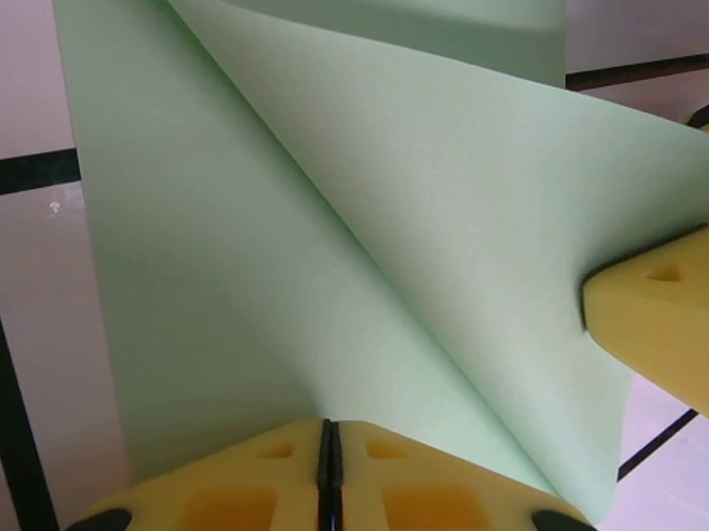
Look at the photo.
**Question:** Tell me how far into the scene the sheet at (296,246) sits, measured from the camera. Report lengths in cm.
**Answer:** 8.8 cm

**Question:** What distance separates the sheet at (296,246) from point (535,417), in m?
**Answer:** 0.059 m

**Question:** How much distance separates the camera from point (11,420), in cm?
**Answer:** 6.9 cm

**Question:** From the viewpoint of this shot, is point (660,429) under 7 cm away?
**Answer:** nope

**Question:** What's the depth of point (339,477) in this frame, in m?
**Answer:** 0.074 m

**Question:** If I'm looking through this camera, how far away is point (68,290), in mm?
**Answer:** 71 mm

